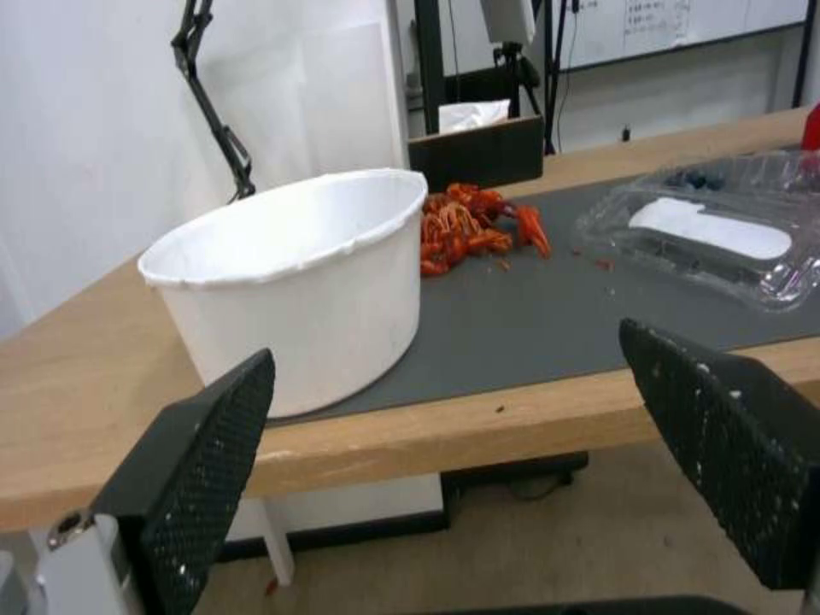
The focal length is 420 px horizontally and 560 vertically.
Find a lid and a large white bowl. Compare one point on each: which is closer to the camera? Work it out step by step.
Lid: at (708, 229), depth ~ 36.6 cm
Large white bowl: at (295, 274), depth ~ 24.6 cm
Depths: 24.6 < 36.6
Closer to the camera: large white bowl
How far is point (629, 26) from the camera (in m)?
2.415
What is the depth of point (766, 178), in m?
0.441
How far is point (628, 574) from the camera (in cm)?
99.6
